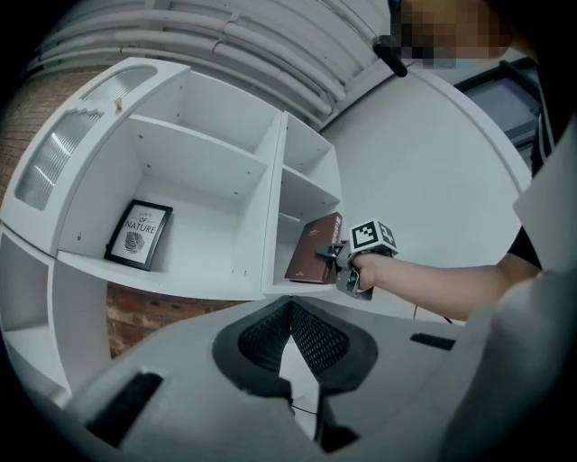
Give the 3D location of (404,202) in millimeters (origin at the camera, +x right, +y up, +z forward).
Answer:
(588, 141, 568)

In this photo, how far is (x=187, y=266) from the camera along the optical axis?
1.174 ft

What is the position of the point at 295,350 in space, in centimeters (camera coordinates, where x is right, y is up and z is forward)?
(1.8, -36.9, 33.5)

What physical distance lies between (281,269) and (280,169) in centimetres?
39.0

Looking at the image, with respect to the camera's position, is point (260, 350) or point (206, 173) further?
point (206, 173)

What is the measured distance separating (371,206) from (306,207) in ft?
1.465

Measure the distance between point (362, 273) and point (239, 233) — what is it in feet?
1.172

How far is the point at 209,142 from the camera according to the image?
0.823 feet

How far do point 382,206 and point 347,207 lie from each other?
9.17 inches

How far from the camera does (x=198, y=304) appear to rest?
1.304 feet

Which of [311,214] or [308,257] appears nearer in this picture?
[308,257]

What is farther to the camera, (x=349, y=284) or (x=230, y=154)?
(x=230, y=154)

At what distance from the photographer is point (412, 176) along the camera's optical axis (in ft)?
1.784

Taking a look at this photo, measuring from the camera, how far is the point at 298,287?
290mm

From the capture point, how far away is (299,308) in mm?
91

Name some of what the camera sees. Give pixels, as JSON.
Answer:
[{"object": "word NATURE", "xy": [140, 227]}]

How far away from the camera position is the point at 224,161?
31.0 centimetres

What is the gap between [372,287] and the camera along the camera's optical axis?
0.836ft
